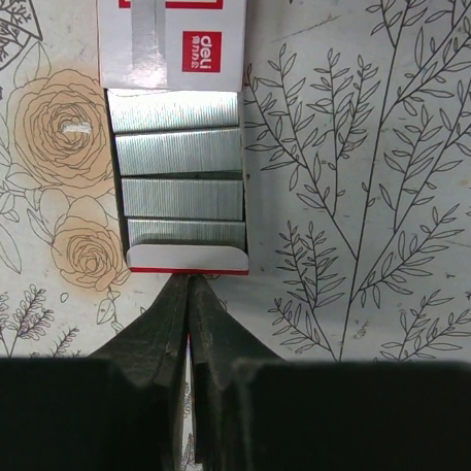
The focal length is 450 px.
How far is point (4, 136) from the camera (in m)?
0.144
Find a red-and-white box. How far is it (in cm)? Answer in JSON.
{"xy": [172, 18], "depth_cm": 11.2}
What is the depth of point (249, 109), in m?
0.129
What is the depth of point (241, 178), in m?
0.128
